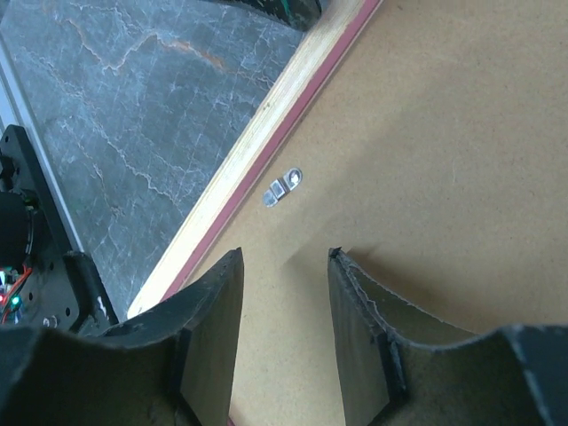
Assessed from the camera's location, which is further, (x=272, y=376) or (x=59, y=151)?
(x=59, y=151)

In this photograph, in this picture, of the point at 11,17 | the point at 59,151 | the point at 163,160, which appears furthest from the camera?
the point at 11,17

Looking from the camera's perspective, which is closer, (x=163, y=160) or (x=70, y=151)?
(x=163, y=160)

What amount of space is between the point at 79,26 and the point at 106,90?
0.073 meters

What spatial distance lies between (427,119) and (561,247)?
60 millimetres

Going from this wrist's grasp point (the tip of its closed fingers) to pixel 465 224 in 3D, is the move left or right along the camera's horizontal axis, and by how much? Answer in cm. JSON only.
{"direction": "right", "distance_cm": 6.2}

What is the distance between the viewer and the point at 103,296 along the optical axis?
0.264m

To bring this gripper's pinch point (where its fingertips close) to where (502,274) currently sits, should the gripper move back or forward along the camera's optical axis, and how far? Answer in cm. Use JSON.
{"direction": "back", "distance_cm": 2.5}

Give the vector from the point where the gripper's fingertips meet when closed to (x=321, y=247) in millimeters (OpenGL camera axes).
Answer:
(15, 3, -12)

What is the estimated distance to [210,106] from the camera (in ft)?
0.709

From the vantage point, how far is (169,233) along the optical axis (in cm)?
23.1

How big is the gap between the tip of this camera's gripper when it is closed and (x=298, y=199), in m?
0.031

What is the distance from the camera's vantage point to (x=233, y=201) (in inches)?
7.20

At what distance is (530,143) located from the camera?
12.2cm

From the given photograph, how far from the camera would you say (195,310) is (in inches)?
3.40

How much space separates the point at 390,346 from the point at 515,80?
10.9cm

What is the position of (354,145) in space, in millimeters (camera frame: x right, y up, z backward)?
(29, 27, -155)

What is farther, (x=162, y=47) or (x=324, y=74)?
(x=162, y=47)

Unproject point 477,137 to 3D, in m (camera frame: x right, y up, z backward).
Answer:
(0.066, 0.026, -0.130)

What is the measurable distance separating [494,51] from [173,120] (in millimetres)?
174

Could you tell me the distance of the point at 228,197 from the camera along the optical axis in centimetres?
18.0

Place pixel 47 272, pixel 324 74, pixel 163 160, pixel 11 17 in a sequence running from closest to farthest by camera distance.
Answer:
pixel 324 74 → pixel 163 160 → pixel 47 272 → pixel 11 17

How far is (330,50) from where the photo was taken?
15.2 centimetres

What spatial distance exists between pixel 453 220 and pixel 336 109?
6.5 cm

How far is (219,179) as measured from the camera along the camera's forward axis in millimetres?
182

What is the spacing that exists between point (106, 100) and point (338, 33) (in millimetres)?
193

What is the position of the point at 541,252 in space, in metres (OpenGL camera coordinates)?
(0.082, -0.013, -0.120)
